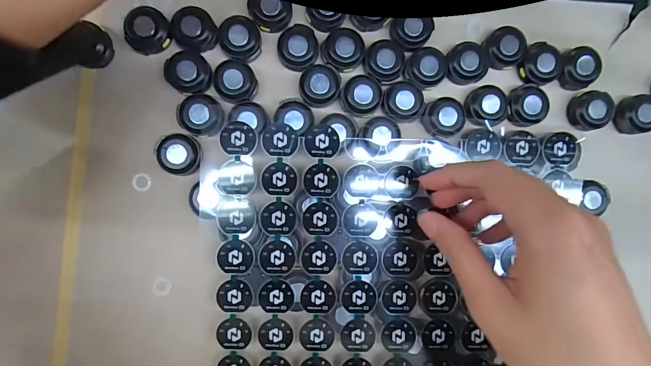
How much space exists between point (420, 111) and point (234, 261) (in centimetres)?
17.0

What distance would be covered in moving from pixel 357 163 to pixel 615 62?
0.722 feet

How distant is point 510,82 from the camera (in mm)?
257

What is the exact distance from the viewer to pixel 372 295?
0.238 metres

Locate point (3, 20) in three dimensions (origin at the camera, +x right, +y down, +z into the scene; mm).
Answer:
(-126, -63, 131)

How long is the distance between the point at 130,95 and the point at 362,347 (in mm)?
241

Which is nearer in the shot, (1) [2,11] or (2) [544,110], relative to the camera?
(1) [2,11]

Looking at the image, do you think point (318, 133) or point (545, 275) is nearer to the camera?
point (545, 275)

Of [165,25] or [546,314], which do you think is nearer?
[546,314]

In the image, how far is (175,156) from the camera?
0.231 m

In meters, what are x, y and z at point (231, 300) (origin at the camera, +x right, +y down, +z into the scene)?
(-0.065, 0.081, 0.233)

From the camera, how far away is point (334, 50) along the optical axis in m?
0.240

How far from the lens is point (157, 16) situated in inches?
9.15

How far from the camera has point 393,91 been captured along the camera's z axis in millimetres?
242

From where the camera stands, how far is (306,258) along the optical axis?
0.773ft

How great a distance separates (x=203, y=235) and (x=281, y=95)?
0.115 meters

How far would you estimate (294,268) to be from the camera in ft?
0.773

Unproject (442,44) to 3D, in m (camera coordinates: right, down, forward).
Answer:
(0.088, -0.104, 0.253)

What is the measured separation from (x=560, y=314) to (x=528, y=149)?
142 millimetres

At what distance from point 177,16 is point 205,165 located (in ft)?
0.341

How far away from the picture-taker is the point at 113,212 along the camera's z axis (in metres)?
0.238
